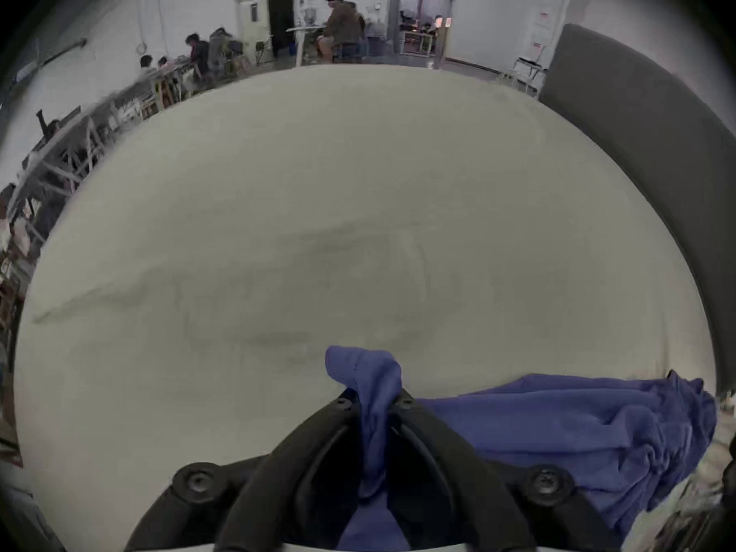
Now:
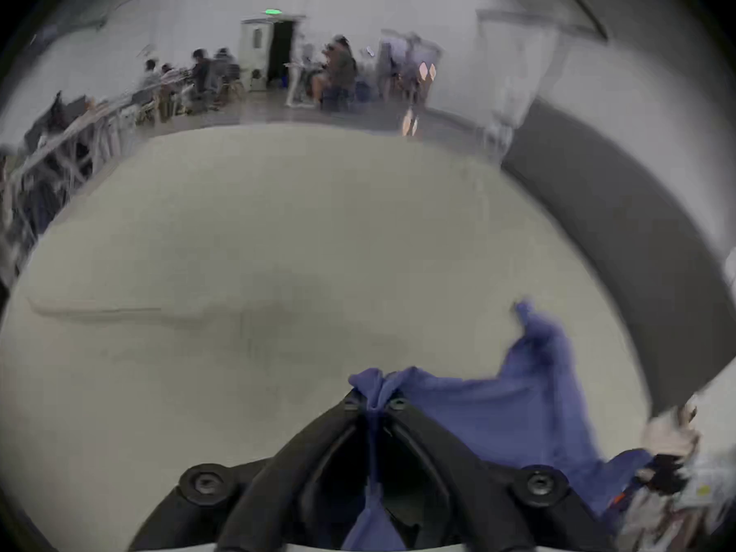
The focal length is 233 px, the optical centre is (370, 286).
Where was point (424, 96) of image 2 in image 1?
[443, 46]
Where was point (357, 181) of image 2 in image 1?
[364, 98]
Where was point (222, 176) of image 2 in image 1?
[204, 123]
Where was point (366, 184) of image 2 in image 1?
[376, 99]
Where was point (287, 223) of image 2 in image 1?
[266, 145]
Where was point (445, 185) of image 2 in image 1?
[478, 103]
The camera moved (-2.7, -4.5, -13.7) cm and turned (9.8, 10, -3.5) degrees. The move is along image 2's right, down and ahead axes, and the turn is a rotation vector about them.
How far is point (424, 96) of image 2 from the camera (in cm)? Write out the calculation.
Same point in image 1: (443, 46)
Lens distortion: too large to triangulate
Depth ≈ 523.6 cm
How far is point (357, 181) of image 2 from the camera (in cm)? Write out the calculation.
Same point in image 1: (364, 98)
Lens distortion: too large to triangulate
Depth ≈ 56.5 cm
